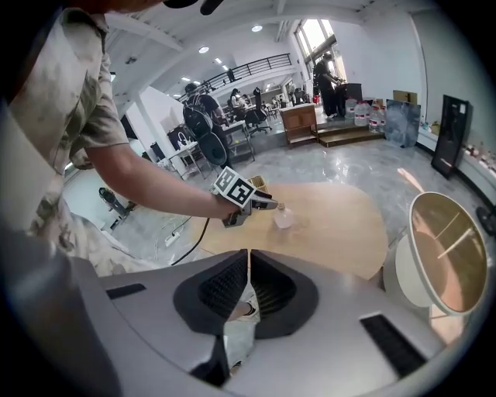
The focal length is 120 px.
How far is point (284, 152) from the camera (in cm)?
223.8
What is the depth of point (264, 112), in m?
2.629
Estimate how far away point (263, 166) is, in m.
2.069
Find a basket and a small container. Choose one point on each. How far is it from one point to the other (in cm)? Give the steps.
Basket: pixel (257, 181), depth: about 70.0 cm
Small container: pixel (283, 217), depth: about 45.0 cm
Gap in the image plane: about 19.0 cm
Depth gap = 70.0 - 45.0 = 25.0 cm
Distance = sqrt(gap in the image plane^2 + depth gap^2) = sqrt(19.0^2 + 25.0^2) = 31.4 cm
